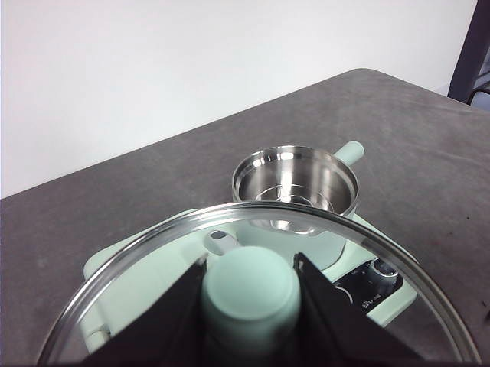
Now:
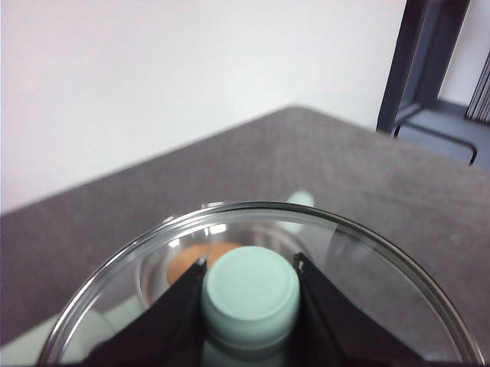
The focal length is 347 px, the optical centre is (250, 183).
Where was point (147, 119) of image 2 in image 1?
[230, 81]
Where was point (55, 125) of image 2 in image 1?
[163, 85]
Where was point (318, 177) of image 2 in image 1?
[376, 134]
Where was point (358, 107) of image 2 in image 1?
[429, 70]
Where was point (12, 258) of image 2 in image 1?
[137, 183]
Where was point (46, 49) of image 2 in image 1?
[160, 25]
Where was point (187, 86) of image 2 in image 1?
[263, 52]
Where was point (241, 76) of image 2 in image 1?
[311, 42]
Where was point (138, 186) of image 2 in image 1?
[222, 137]
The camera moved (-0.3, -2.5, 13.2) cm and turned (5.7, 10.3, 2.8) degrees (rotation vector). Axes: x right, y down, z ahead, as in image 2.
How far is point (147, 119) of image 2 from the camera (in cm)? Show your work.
In image 1: (230, 81)
Lens distortion: small
Without the rotation = (230, 81) rotated by (-5.7, -10.3, -2.8) degrees = (163, 118)
Disparity in x = 163 - 147 = 16 px
Pixels from centre = 163 - 250 = -87 px
Depth = (focal length * move right - pixels from centre * move ahead) / disparity = (347 * (-0.3) - (-87) * 13.2) / 16 = (-104.1 - (-1148.4)) / 16 = 1044.3 / 16 = 65.3 cm
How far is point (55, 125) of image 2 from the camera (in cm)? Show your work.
In image 1: (163, 85)
Lens distortion: small
Without the rotation = (163, 85) rotated by (-5.7, -10.3, -2.8) degrees = (92, 122)
Disparity in x = 92 - 55 = 37 px
Pixels from centre = 92 - 250 = -158 px
Depth = (focal length * move right - pixels from centre * move ahead) / disparity = (347 * (-0.3) - (-158) * 13.2) / 37 = (-104.1 - (-2085.6)) / 37 = 1981.5 / 37 = 53.6 cm
